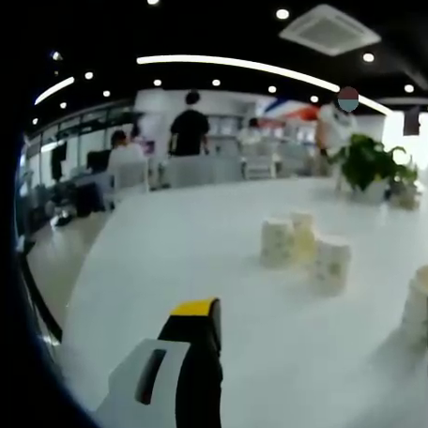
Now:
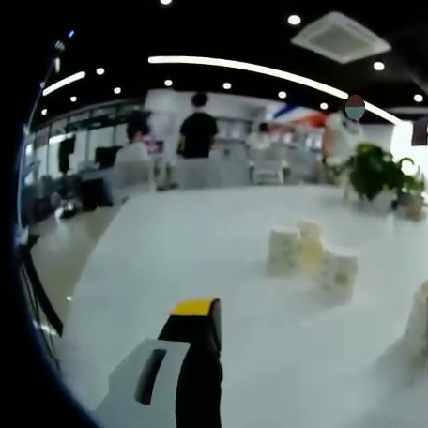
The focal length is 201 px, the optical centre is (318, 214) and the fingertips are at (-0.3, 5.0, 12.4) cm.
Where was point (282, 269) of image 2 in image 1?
[275, 261]
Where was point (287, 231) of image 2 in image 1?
[279, 223]
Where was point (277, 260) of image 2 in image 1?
[270, 252]
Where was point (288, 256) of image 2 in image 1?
[281, 248]
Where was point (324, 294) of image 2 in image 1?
[318, 283]
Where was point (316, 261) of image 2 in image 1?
[309, 251]
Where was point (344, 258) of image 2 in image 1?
[337, 247]
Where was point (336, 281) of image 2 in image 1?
[329, 270]
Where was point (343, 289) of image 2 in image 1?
[336, 278]
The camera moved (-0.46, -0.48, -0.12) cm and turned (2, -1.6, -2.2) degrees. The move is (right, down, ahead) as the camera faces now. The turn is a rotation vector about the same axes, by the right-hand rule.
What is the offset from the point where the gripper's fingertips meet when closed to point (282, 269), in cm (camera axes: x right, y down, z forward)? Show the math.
In image 1: (275, 261)
Lens distortion: small
With the camera's turn undone = (275, 261) rotated by (-2, 1.6, 2.2) degrees = (279, 267)
Disparity in x = 279 − 282 = -3 px, too small to triangulate
Depth ≈ 34.9 cm
Right of the camera ≈ -6.6 cm
Down from the camera ≈ 9.9 cm
Offset = (right, down, depth) − fingertips = (-6.6, 9.9, 34.9) − (-0.3, 5.0, 12.4) = (-6.3, 4.9, 22.5) cm
Between the fingers? no
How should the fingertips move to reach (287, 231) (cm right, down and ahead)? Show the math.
In image 1: (279, 223)
Lens distortion: small
With the camera's turn undone = (279, 223) rotated by (-2, 1.6, 2.2) degrees = (284, 229)
Disparity in x = 284 − 287 = -3 px, too small to triangulate
Depth ≈ 34.0 cm
Right of the camera = (x − centre x) × depth / focal length = (287 − 318) × 34.0 / 201 = -5.2 cm
Down from the camera = (y − centre y) × depth / focal length = (231 − 214) × 34.0 / 201 = 2.9 cm
Offset = (right, down, depth) − fingertips = (-5.2, 2.9, 34.0) − (-0.3, 5.0, 12.4) = (-4.9, -2.1, 21.6) cm
Between the fingers? no
